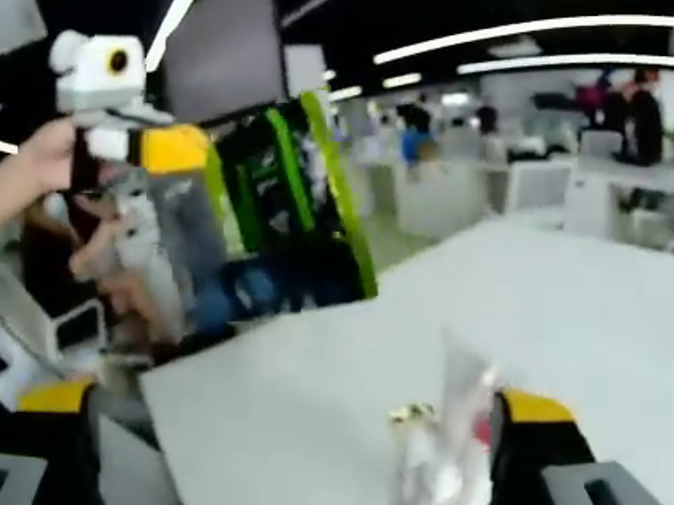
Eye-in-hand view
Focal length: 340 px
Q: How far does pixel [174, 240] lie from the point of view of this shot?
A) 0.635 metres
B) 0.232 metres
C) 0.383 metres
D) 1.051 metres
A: B)
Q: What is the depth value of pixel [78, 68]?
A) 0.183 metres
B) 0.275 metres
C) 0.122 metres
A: A)
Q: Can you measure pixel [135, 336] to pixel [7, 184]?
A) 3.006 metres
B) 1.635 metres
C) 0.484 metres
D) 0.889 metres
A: B)
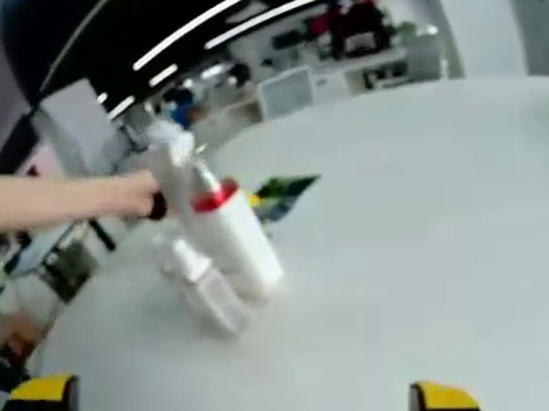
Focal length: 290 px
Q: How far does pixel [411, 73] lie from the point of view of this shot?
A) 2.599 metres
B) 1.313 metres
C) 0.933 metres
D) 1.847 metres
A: D)
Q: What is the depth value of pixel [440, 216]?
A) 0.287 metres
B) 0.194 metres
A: A)
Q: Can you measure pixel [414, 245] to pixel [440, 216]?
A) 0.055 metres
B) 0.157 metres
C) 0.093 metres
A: A)
